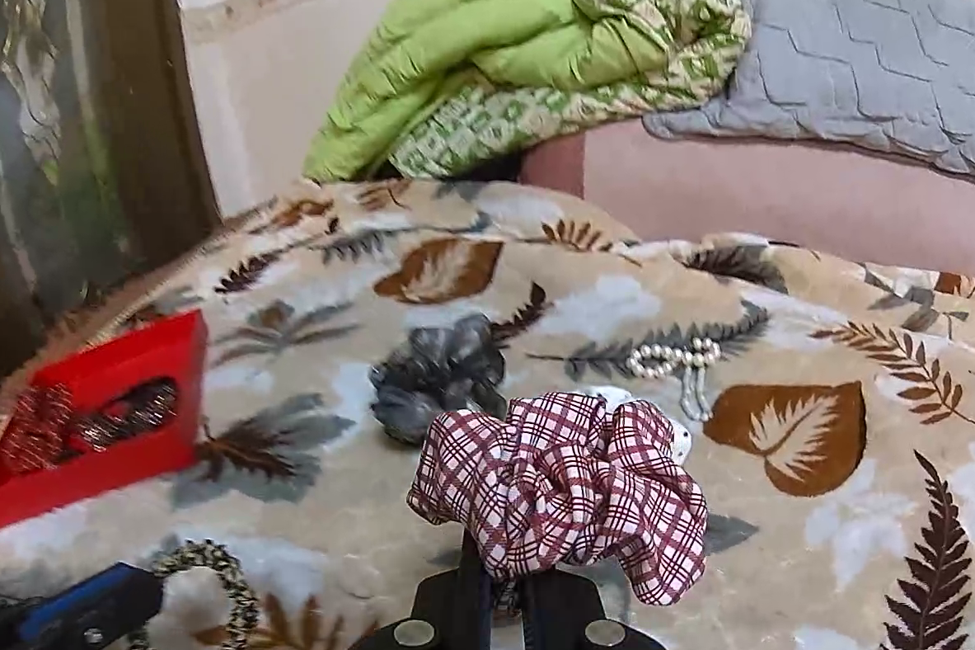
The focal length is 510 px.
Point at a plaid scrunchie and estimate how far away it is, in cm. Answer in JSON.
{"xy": [564, 482], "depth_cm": 11.0}
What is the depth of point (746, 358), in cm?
39.1
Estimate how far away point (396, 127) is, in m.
0.706
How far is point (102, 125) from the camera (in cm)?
72.7
